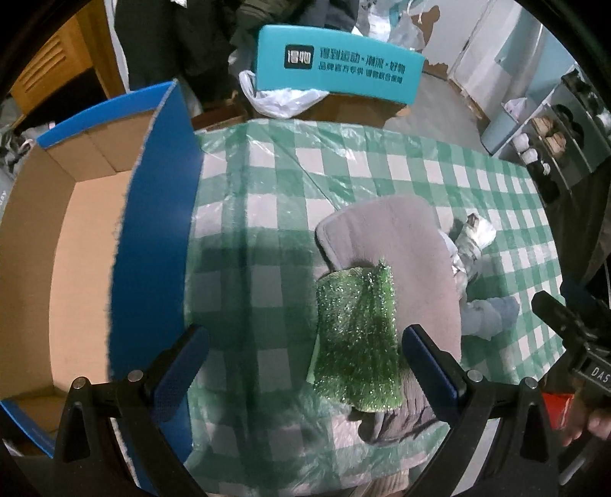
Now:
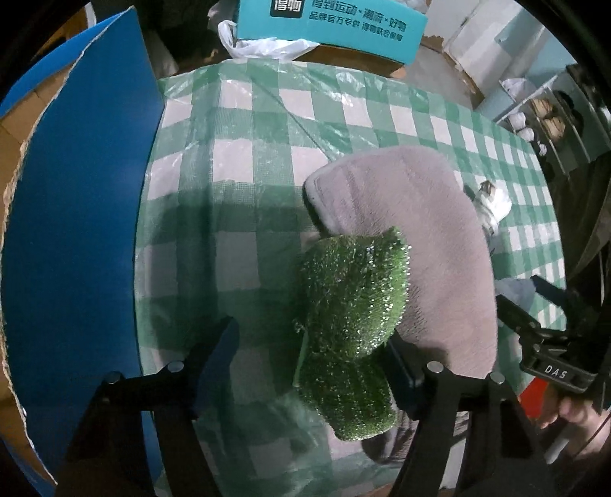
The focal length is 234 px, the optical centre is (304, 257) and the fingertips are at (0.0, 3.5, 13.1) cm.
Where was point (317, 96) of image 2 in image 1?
[326, 153]
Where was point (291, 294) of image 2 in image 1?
[307, 311]
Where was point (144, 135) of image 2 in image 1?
[189, 184]
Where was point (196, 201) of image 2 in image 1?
[235, 242]
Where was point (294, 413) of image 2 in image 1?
[305, 404]
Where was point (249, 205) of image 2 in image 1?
[275, 246]
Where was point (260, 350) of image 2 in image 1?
[284, 351]
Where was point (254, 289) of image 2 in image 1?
[279, 307]
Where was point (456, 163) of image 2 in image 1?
[447, 200]
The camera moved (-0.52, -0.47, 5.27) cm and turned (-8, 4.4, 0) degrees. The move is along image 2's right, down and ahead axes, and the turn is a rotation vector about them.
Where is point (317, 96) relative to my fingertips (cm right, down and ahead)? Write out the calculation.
Same point in image 1: (326, 153)
Lens distortion: too large to triangulate
Estimated depth ≈ 17.7 cm
Right of the camera ≈ 1.2 cm
Down from the camera ≈ -14.7 cm
Offset = (right, down, depth) - fingertips = (1.2, -14.7, 17.7) - (0.0, 3.5, 13.1) = (1.2, -18.2, 4.6) cm
Between the fingers? no
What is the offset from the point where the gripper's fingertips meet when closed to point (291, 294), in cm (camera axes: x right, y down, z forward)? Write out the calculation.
Same point in image 1: (307, 311)
Lens distortion: small
Without the rotation = (307, 311) rotated by (8, -4.4, 0) degrees = (289, 278)
Parallax in y = 278 - 294 = -16 px
Pixels from centre = 278 - 257 = 21 px
Depth = (focal length × move down - pixels from centre × move ahead) / parallax = (234 × (-0.47) - 21 × 5.27) / (-16) = (-109.98 - 110.67) / (-16) = -220.65 / (-16) = 13.8 cm
Right of the camera = (x - centre x) × depth / focal length = (291 - 304) × 13.8 / 234 = -0.8 cm
Down from the camera = (y - centre y) × depth / focal length = (294 - 257) × 13.8 / 234 = 2.2 cm
Offset = (right, down, depth) - fingertips = (-0.8, 2.2, 13.8) - (0.0, 3.5, 13.1) = (-0.8, -1.3, 0.7) cm
Between the fingers? maybe
